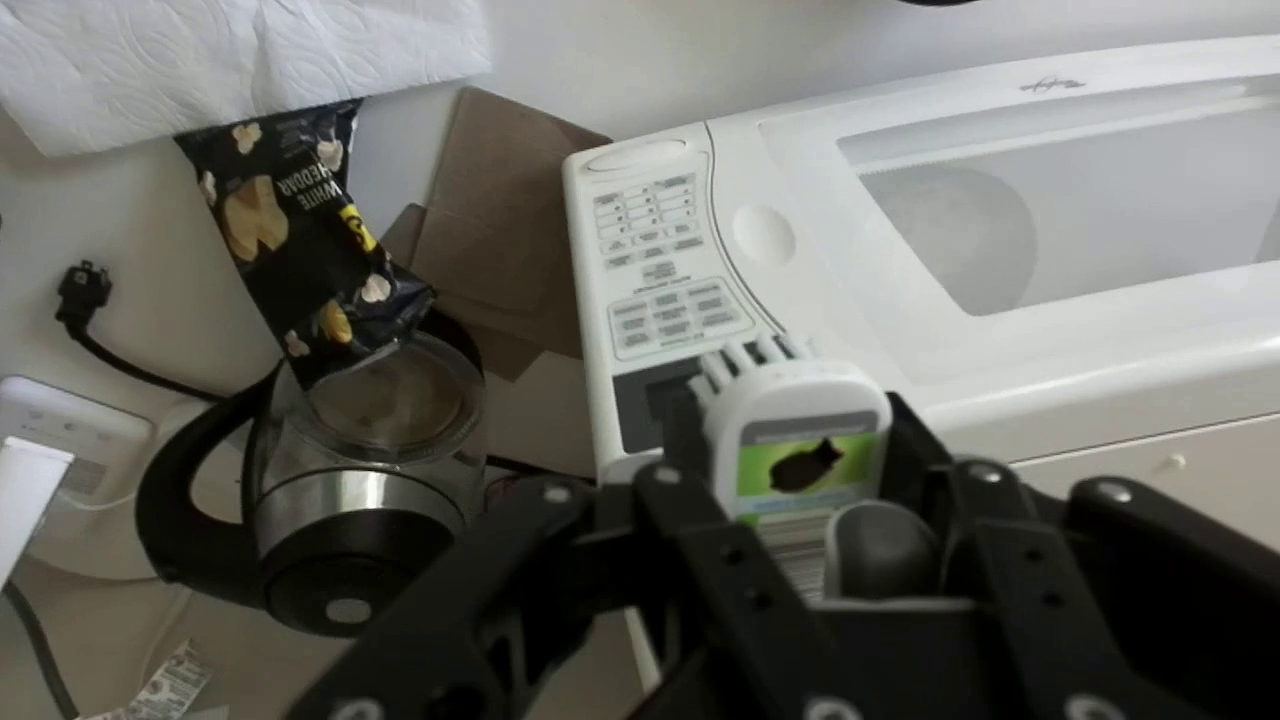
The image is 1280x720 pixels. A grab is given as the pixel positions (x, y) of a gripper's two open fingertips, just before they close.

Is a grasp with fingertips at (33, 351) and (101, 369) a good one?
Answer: No

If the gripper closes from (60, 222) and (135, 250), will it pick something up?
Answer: No

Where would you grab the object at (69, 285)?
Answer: [[45, 293], [116, 314]]

